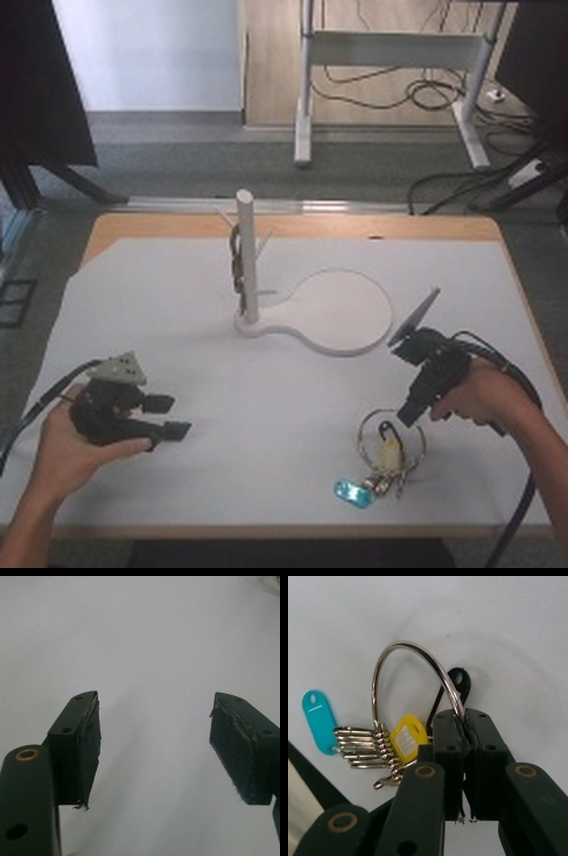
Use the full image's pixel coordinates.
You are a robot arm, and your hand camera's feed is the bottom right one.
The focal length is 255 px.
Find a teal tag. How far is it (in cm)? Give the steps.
Pixel: (320, 719)
Edges: (310, 690), (333, 754)
Apparent size = √((333 − 310)² + (754 − 690)²) = 68 px
Actual size ≈ 4.9 cm
Depth = focal length × actual size ÷ apparent size = 255 × 4.9 ÷ 68 = 18.4 cm
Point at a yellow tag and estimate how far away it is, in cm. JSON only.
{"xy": [408, 738], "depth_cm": 15.9}
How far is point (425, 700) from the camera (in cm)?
16.1
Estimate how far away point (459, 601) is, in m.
0.141
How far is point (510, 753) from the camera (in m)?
0.082
